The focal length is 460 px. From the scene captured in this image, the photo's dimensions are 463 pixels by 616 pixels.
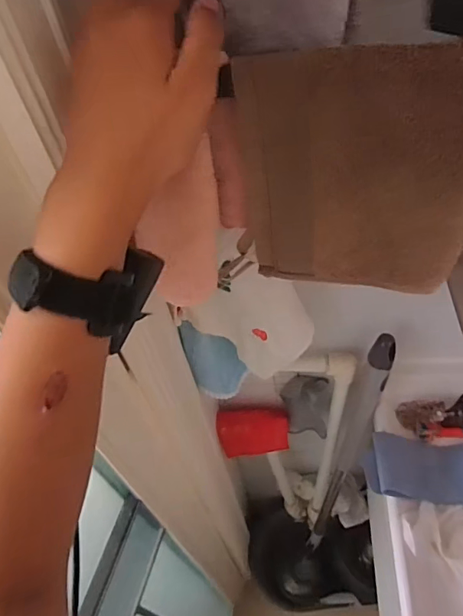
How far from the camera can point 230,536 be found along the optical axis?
1.08m

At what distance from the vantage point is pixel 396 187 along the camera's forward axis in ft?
1.00

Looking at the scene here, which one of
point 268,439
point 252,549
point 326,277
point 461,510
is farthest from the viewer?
point 252,549

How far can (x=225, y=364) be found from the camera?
66.5 cm

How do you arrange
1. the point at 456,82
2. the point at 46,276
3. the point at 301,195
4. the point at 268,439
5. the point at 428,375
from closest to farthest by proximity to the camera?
1. the point at 46,276
2. the point at 456,82
3. the point at 301,195
4. the point at 428,375
5. the point at 268,439

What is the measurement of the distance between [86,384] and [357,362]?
533 mm

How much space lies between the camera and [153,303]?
1.627ft

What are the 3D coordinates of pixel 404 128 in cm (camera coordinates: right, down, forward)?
(10.8, -11.2, 27.7)

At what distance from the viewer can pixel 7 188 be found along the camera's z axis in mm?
285

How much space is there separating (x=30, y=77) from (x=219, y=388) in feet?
1.64

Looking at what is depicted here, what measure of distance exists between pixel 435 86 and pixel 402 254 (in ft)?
0.40

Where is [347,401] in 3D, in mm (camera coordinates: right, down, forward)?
(196, 156, 773)

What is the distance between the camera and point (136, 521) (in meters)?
0.59

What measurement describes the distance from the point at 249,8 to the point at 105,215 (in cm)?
16.2

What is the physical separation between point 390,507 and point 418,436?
0.415 feet

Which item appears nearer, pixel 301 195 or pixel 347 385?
pixel 301 195

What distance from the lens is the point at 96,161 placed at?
0.23 m

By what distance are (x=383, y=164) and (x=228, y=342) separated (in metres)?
0.39

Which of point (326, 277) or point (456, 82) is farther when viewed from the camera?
point (326, 277)

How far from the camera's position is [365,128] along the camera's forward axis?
0.28 m

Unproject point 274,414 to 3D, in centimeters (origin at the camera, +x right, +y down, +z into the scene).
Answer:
(8.1, 19.4, 85.6)

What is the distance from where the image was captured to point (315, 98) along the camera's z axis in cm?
26.3

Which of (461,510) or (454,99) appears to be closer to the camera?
(454,99)
